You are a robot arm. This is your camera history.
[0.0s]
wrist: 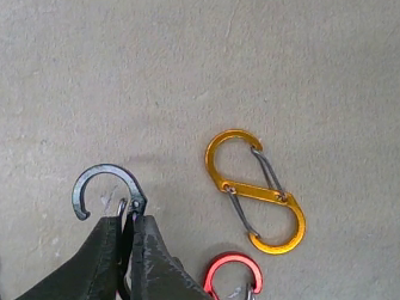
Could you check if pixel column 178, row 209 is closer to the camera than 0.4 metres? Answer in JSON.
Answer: {"estimate": true}
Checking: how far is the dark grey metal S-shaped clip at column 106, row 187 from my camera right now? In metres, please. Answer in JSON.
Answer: {"estimate_m": 0.177}
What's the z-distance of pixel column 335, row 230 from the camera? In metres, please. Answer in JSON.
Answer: {"estimate_m": 0.185}
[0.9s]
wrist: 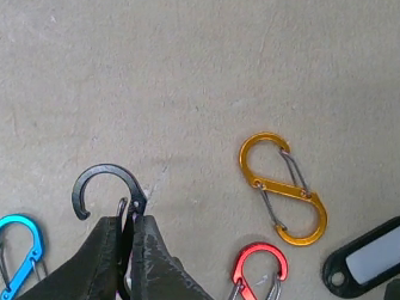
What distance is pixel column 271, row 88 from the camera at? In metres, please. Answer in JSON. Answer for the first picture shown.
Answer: {"estimate_m": 0.181}
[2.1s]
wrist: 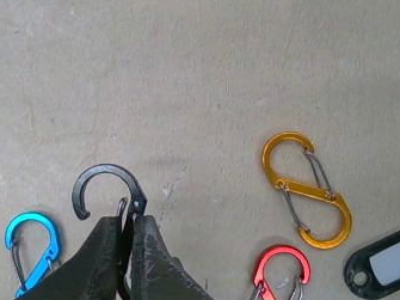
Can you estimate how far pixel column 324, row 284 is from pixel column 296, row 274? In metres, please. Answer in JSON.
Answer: {"estimate_m": 0.012}
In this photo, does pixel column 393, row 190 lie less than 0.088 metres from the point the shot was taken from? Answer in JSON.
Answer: {"estimate": false}
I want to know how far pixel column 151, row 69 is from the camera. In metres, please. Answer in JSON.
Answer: {"estimate_m": 0.196}
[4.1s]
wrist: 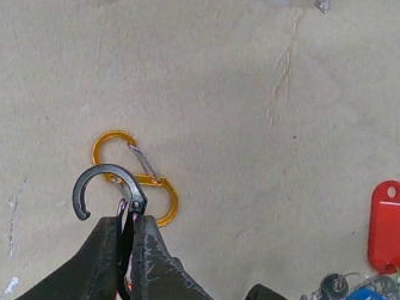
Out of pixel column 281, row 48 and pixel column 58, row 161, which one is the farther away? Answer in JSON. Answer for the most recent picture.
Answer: {"estimate": "pixel column 281, row 48"}
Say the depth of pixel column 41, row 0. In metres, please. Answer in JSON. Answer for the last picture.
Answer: {"estimate_m": 0.210}
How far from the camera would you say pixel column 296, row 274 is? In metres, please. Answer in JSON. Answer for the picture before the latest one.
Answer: {"estimate_m": 0.199}
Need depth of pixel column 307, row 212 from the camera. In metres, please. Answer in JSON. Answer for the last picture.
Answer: {"estimate_m": 0.243}
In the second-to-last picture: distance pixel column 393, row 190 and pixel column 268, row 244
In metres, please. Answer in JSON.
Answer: {"estimate_m": 0.057}
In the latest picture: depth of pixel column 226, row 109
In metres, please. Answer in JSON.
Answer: {"estimate_m": 0.233}
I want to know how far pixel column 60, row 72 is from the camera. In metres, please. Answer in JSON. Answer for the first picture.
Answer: {"estimate_m": 0.174}
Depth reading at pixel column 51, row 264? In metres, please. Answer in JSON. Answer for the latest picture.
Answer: {"estimate_m": 0.208}
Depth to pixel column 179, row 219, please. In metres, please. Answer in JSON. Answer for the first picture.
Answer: {"estimate_m": 0.180}
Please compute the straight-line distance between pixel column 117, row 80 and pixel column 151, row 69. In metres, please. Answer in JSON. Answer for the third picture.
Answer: {"estimate_m": 0.015}
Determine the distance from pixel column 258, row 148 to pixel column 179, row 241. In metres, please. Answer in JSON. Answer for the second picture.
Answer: {"estimate_m": 0.052}
